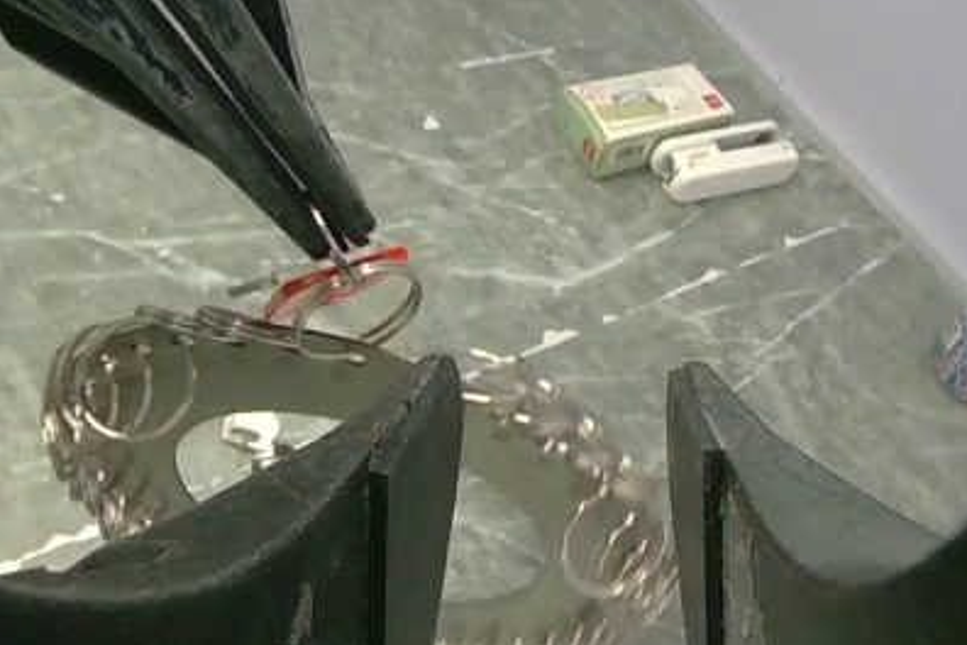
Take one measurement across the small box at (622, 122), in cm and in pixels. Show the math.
Real span ≈ 11.7 cm
Edges: (565, 137), (724, 97)
Span in pixels = √((724 - 565)² + (137 - 97)²) = 164 px
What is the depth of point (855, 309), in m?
0.624
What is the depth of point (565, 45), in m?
0.722
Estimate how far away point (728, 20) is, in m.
0.801
